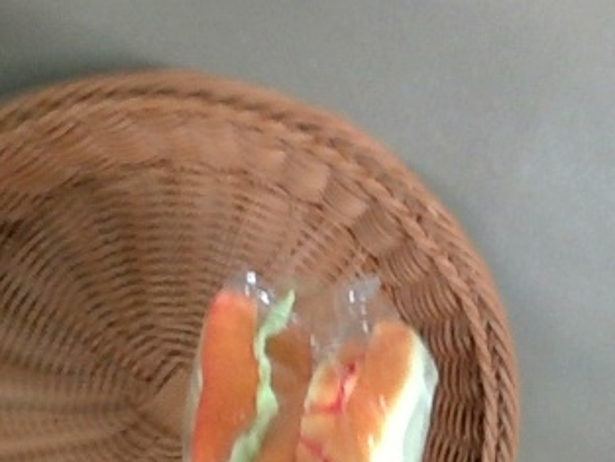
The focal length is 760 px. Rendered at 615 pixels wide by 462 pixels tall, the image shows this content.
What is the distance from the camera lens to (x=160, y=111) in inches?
11.83

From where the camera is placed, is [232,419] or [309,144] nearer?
[232,419]

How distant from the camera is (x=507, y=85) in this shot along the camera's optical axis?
13.47 inches

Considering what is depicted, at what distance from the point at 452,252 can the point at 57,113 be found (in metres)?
0.160

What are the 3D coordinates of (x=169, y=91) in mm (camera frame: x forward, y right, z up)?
(294, -51, 52)

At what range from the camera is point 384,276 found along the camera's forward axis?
34.0 cm

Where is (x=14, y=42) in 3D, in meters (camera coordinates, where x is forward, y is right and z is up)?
(0.338, -0.123, 0.080)

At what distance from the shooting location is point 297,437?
0.453 feet

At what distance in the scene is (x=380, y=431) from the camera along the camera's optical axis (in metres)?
0.142

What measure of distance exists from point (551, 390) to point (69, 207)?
24.0 centimetres

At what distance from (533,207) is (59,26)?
22.4cm

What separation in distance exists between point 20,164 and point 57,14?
7.0 cm

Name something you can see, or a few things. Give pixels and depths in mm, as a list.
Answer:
- basket [22, 368]: 346 mm
- sandwich [303, 445]: 137 mm

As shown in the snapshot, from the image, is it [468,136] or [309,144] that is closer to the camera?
[309,144]

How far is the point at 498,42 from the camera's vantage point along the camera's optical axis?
339 millimetres

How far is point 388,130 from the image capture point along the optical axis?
1.132ft

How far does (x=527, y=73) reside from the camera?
341 millimetres

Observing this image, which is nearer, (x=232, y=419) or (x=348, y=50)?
(x=232, y=419)
